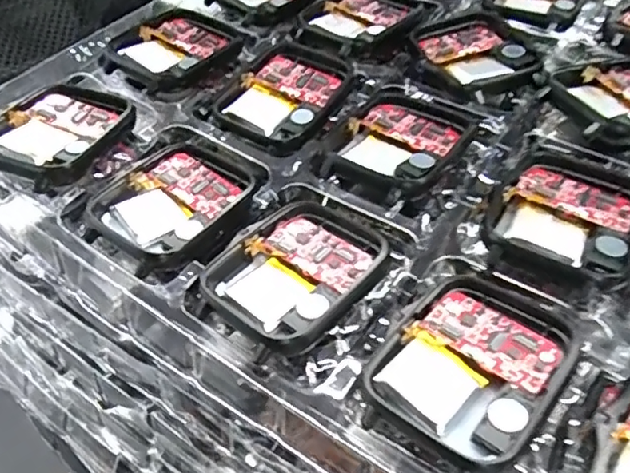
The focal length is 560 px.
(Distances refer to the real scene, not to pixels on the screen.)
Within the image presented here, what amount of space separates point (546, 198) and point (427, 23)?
0.321ft

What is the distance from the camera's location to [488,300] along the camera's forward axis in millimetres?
141

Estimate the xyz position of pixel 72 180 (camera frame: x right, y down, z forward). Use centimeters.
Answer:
(-7.5, -1.7, 17.4)

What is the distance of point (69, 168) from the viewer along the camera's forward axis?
171mm

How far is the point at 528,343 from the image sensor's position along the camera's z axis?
131 millimetres

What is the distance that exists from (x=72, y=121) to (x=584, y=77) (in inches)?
6.90

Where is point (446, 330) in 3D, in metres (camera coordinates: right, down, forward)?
(0.031, 0.022, 0.135)

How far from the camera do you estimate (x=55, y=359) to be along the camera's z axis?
0.702 ft

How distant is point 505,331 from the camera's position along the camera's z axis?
134 mm

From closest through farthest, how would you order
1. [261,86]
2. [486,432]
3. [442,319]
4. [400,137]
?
[486,432], [442,319], [400,137], [261,86]

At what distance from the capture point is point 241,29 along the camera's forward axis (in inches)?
8.88

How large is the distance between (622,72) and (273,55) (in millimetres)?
122

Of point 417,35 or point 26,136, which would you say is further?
point 417,35

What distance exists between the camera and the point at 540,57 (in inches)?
7.80

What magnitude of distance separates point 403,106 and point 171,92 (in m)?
0.083

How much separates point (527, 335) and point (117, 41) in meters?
0.178

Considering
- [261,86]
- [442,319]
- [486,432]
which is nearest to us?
[486,432]

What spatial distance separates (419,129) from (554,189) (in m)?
0.047

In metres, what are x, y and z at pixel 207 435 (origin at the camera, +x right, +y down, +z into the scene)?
(-0.033, 0.061, 0.172)

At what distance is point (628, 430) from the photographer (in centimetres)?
11.7

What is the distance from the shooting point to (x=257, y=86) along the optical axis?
0.201 meters

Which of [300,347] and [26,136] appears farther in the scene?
[26,136]

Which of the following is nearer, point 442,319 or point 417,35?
point 442,319
